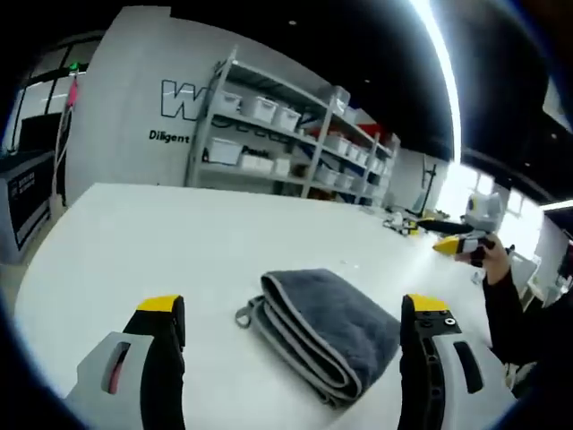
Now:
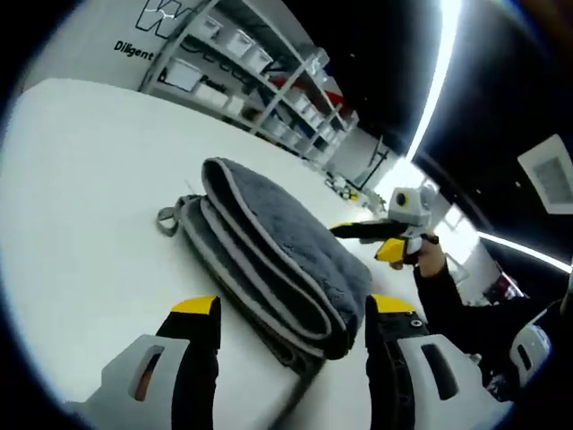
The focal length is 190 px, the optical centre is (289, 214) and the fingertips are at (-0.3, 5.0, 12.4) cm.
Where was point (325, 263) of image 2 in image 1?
[355, 335]
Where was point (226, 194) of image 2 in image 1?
[279, 300]
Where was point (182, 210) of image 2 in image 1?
[252, 311]
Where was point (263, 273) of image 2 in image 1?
[307, 350]
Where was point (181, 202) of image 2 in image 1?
[250, 304]
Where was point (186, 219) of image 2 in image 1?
[256, 318]
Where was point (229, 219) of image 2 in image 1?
[283, 316]
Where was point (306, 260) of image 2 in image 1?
[337, 337]
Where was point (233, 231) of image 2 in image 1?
[286, 324]
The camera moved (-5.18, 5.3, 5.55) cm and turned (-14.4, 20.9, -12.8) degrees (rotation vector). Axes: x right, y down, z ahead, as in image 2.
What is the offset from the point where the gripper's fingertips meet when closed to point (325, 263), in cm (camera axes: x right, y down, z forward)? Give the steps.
In image 1: (355, 335)
Lens distortion: too large to triangulate
Depth by eye ≈ 15.0 cm
Right of the camera = (x - centre x) * depth / focal length = (325 - 289) * 15.0 / 190 = 2.8 cm
Down from the camera = (y - centre y) * depth / focal length = (263 - 214) * 15.0 / 190 = 3.9 cm
From the fingertips = (right, down, depth) - fingertips = (2.8, 3.9, 15.0) - (-0.3, 5.0, 12.4) = (3.1, -1.1, 2.6) cm
If I closed now, would that point be between the fingertips? no
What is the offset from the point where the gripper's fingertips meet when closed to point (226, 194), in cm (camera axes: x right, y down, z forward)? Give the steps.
In image 1: (279, 300)
Lens distortion: too large to triangulate
Depth by eye ≈ 14.8 cm
Right of the camera ≈ -5.1 cm
Down from the camera ≈ -1.6 cm
From the fingertips = (right, down, depth) - fingertips = (-5.1, -1.6, 14.8) - (-0.3, 5.0, 12.4) = (-4.8, -6.6, 2.4) cm
If I closed now, would that point be between the fingertips? no
